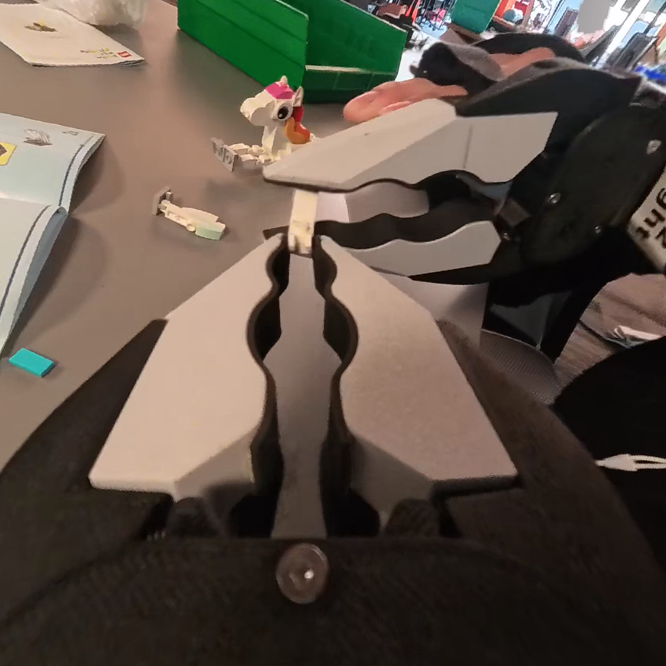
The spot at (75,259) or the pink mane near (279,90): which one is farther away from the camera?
pink mane near (279,90)
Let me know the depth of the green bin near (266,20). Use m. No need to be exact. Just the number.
0.47
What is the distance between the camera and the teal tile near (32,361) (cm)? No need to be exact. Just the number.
19
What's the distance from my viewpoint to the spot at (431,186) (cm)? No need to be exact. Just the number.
19
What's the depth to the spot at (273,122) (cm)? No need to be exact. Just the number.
33
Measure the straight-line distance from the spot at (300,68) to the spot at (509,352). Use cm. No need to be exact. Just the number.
40
